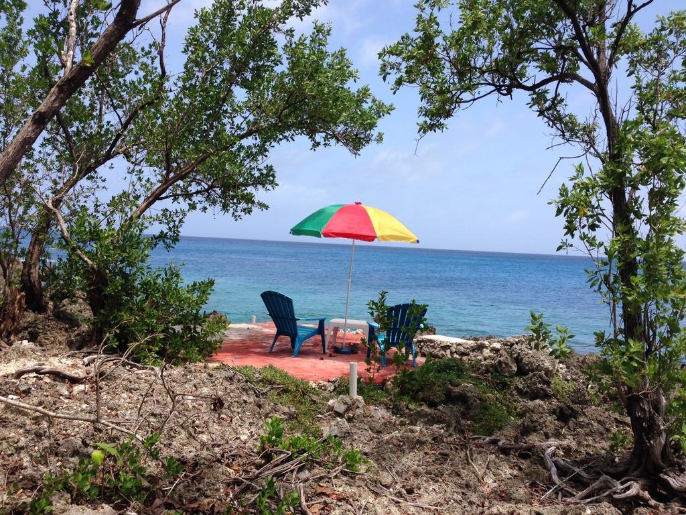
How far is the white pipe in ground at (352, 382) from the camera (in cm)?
545.3
